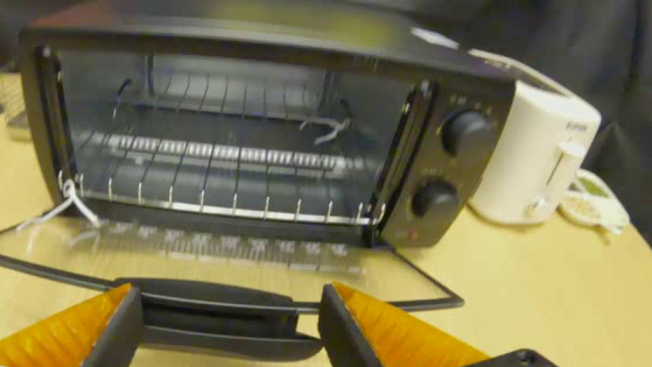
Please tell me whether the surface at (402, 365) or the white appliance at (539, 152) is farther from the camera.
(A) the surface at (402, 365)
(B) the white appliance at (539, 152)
B
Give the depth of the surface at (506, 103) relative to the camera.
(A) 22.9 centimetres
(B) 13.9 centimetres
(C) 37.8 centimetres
A
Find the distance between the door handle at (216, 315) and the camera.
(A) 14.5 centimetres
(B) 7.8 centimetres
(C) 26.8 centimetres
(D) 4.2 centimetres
A
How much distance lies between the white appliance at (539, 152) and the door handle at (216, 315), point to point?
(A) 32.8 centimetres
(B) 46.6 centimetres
A
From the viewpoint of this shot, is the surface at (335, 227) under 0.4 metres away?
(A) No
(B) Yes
B
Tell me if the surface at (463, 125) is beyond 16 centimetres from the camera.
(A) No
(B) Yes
B
